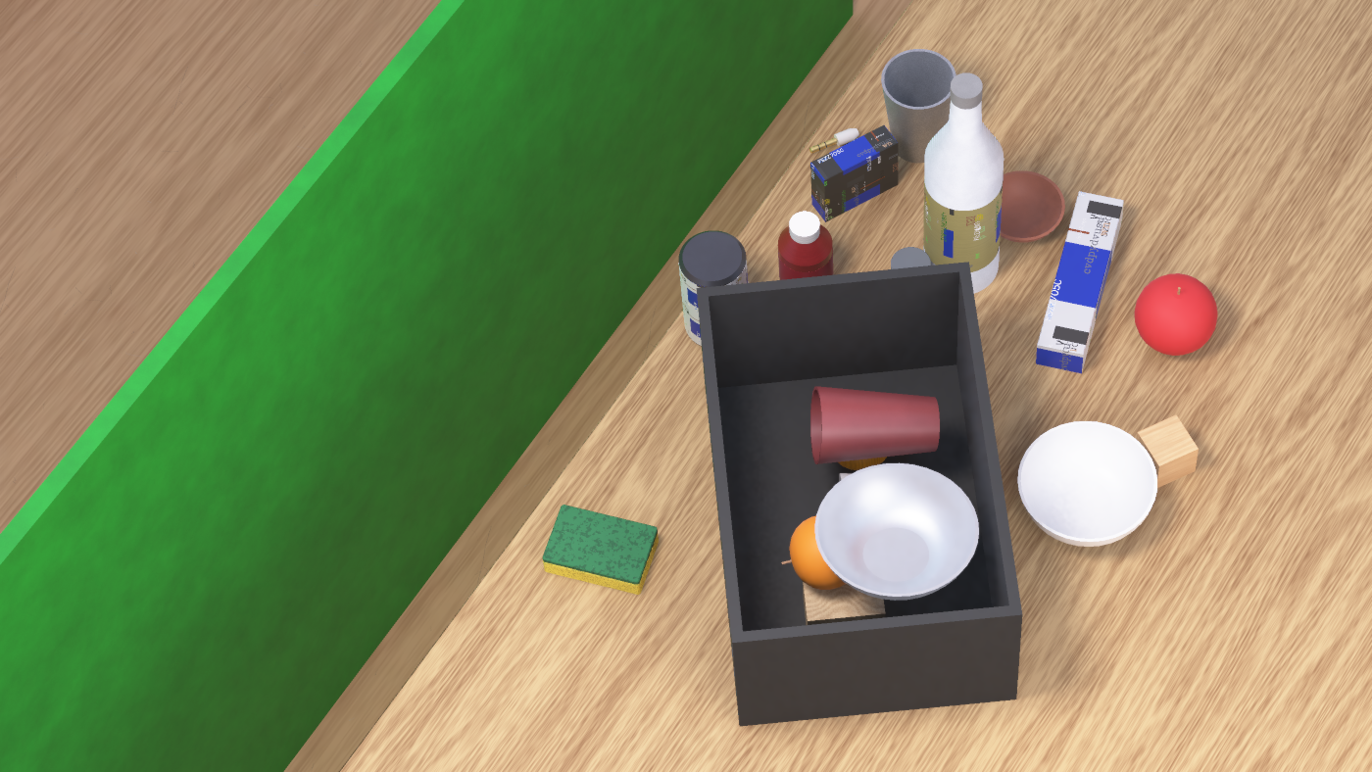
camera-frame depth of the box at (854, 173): 11.4 ft
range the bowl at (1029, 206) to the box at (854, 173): 0.6 ft
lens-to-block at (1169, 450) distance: 10.8 ft
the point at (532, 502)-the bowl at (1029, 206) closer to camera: the bowl at (1029, 206)
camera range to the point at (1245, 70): 11.8 ft
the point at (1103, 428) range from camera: 10.9 ft
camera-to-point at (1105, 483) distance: 10.9 ft
